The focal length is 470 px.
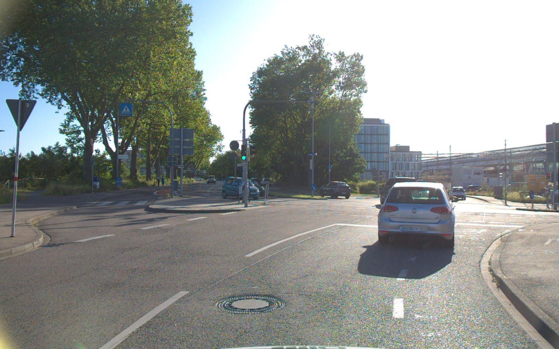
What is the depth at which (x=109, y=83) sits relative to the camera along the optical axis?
37.4 meters

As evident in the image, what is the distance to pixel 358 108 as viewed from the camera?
69189mm

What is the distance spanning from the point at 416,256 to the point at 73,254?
266 inches

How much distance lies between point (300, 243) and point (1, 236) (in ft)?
23.6

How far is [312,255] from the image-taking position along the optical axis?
9.00 meters

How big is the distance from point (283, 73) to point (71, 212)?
154 feet

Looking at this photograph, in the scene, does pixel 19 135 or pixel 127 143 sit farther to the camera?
pixel 127 143

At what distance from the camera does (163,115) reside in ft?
203

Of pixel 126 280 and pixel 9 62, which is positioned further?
pixel 9 62

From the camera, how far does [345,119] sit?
234 ft

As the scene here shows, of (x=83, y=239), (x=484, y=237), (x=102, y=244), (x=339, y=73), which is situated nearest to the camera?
(x=102, y=244)

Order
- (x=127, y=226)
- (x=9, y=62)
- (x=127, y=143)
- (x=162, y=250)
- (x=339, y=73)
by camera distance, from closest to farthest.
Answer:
(x=162, y=250)
(x=127, y=226)
(x=9, y=62)
(x=127, y=143)
(x=339, y=73)

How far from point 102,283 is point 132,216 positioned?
1211cm

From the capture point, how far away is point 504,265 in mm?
8439

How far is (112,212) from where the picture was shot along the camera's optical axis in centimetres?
2041

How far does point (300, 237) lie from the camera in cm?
1185

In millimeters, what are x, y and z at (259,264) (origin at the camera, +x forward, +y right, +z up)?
(8100, -416, -1530)

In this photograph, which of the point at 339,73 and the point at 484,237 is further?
the point at 339,73

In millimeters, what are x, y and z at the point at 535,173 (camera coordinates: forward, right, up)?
(64999, 34744, -200)

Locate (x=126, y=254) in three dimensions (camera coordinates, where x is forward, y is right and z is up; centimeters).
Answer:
(933, -313, -156)

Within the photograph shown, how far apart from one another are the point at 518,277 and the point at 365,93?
201 ft

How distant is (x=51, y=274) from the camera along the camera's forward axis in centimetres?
739

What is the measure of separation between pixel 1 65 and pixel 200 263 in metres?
45.8
